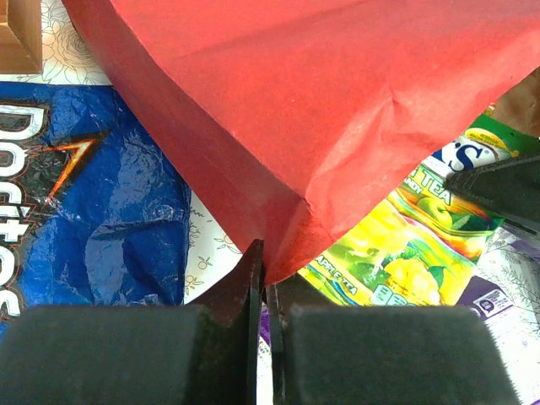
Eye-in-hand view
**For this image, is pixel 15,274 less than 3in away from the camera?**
no

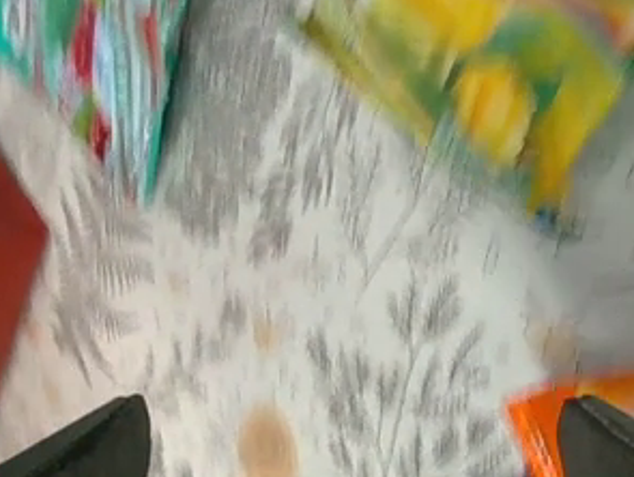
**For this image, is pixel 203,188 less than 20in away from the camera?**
yes

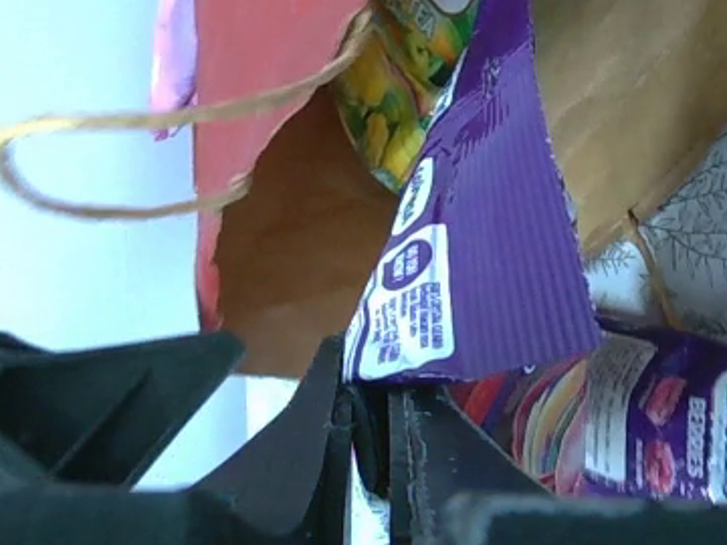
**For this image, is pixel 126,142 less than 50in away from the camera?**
yes

